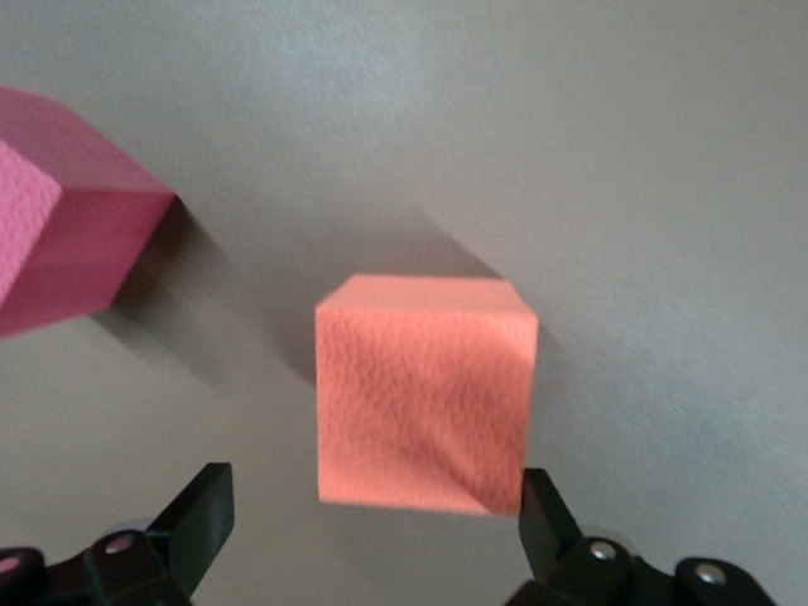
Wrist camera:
The distance separating the pink block @ 427,359 from the fingertips is 6 cm.
